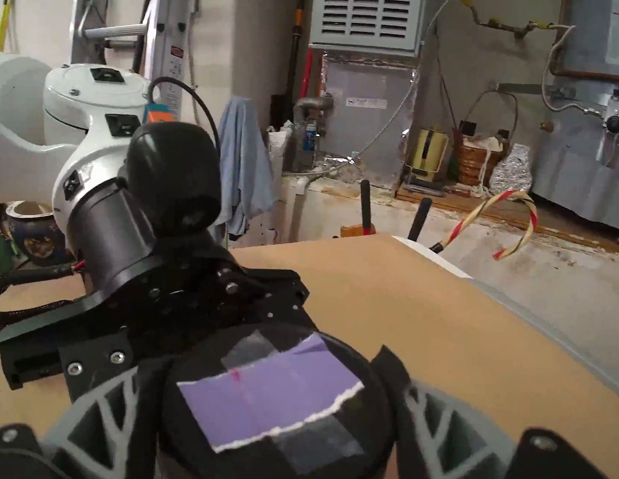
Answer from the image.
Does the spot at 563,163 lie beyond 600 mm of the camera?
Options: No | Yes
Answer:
Yes
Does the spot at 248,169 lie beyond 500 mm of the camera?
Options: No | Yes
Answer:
Yes
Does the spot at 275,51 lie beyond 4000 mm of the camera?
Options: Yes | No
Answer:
No
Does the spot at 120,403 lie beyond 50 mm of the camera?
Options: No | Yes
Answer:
Yes
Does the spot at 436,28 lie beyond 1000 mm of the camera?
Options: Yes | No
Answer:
Yes
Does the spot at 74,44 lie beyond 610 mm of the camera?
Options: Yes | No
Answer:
Yes
